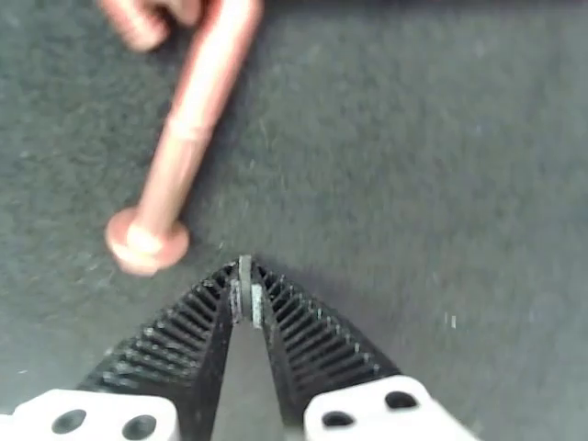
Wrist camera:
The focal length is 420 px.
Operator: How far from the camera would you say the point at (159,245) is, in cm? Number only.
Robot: 12.3
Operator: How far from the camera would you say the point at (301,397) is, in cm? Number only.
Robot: 7.8
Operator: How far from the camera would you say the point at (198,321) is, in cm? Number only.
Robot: 9.9
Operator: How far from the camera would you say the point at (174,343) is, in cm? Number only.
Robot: 9.0
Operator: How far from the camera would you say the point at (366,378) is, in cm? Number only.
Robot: 8.2
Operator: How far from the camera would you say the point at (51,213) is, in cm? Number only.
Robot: 13.7
